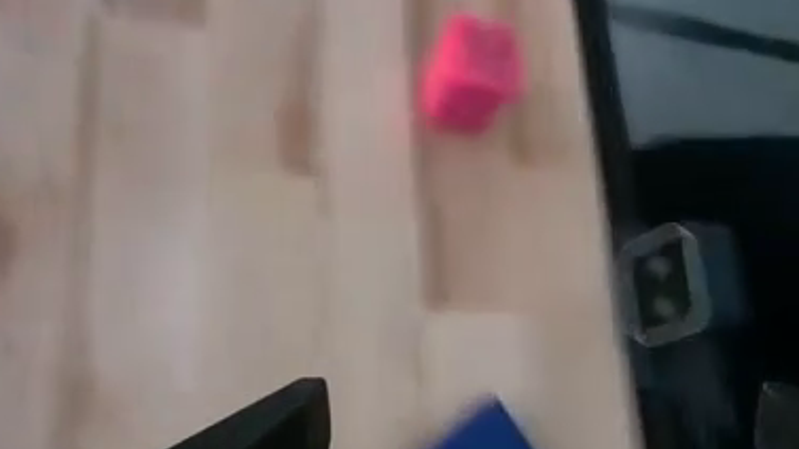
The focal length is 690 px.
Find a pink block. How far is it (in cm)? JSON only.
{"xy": [467, 73], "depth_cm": 28.1}
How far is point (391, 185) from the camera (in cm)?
29.7
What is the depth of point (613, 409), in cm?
30.7
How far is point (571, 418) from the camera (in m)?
0.30
